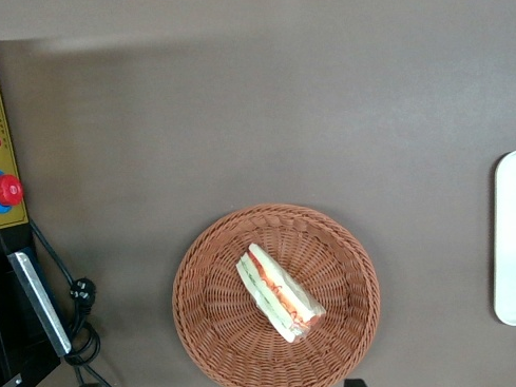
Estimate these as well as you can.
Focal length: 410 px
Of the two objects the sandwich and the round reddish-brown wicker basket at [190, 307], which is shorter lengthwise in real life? sandwich
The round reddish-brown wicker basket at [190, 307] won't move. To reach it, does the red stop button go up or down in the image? down
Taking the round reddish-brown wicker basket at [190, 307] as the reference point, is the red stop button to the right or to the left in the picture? left
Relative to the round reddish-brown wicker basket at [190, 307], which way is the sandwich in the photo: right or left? right
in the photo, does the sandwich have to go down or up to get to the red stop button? up
